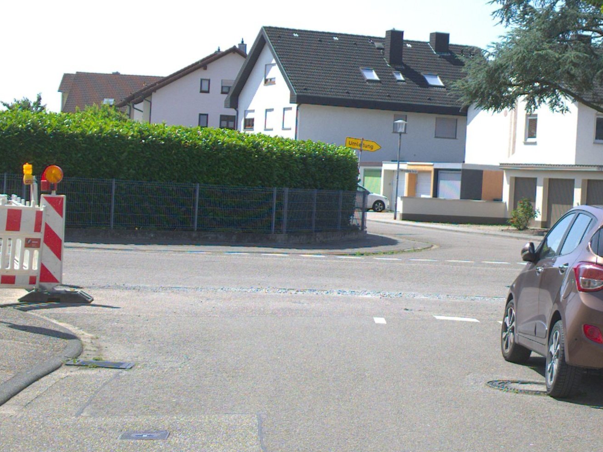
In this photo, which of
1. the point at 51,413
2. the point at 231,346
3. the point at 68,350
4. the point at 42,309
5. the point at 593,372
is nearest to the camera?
the point at 51,413

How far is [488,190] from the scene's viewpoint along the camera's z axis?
73177mm

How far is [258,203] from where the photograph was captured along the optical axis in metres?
35.8

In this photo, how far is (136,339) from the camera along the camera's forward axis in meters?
15.4

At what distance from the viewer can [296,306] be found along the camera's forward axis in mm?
18920

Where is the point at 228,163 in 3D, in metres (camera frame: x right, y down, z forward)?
(-1.64, -1.40, 35.20)

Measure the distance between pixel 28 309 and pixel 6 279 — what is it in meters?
1.10

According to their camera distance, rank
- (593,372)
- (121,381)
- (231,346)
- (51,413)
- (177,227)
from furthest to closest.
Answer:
(177,227) > (231,346) > (121,381) > (593,372) > (51,413)

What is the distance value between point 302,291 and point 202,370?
8.35m

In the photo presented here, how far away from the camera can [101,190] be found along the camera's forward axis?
109ft

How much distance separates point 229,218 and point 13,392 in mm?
24353

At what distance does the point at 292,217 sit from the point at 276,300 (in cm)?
1767

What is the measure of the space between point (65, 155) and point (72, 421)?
75.4ft

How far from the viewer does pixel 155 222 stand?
34.3m

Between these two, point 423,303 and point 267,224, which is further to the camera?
point 267,224

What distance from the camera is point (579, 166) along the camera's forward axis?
64302 mm

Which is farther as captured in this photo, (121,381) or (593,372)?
(121,381)

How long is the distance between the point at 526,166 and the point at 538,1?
1272 cm

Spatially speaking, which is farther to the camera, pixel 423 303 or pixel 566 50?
pixel 566 50

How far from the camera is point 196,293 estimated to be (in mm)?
19881

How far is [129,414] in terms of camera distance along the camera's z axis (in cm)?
1036

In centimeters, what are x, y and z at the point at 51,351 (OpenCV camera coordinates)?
(-216, 108, 1366)

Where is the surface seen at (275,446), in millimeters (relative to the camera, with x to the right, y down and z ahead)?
(-147, 1254, 9031)
